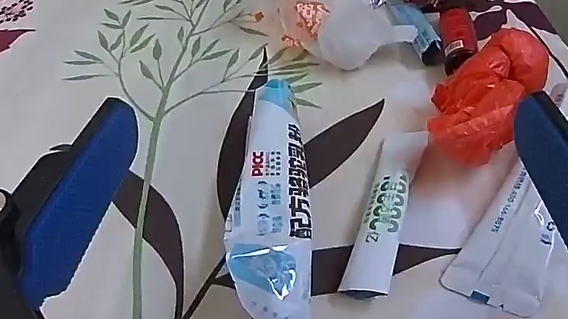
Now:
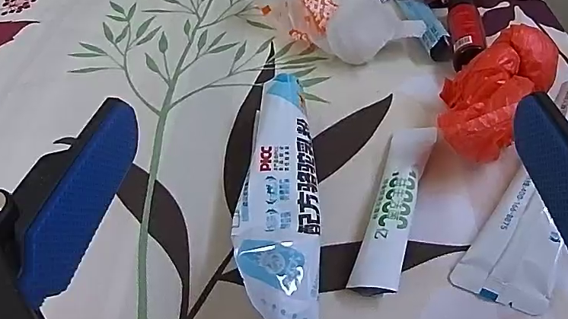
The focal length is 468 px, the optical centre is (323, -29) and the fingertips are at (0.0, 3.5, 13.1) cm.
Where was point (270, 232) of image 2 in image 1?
[262, 236]
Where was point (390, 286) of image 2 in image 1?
[381, 289]
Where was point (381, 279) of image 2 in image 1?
[372, 282]
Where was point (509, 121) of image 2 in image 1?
[501, 123]
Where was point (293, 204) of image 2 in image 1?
[284, 208]
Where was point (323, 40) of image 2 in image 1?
[315, 46]
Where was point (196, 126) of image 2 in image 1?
[190, 132]
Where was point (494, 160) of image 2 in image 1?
[484, 163]
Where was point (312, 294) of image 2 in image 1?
[304, 297]
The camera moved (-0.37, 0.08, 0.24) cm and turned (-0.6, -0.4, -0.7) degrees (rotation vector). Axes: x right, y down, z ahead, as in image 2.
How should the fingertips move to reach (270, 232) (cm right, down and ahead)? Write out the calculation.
Same point in image 1: (262, 236)
Lens distortion: too large to triangulate
Depth ≈ 16.4 cm
Right of the camera ≈ -2.1 cm
Down from the camera ≈ 10.3 cm
From the fingertips = (right, down, depth) - fingertips = (-2.1, 10.3, 16.4) - (0.0, 3.5, 13.1) = (-2.1, 6.8, 3.3) cm
Between the fingers? no
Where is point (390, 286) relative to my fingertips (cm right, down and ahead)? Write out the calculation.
Same point in image 1: (381, 289)
Lens distortion: too large to triangulate
Depth ≈ 14.8 cm
Right of the camera ≈ 2.5 cm
Down from the camera ≈ 12.0 cm
From the fingertips = (right, down, depth) - fingertips = (2.5, 12.0, 14.8) - (0.0, 3.5, 13.1) = (2.5, 8.5, 1.7) cm
Between the fingers? no
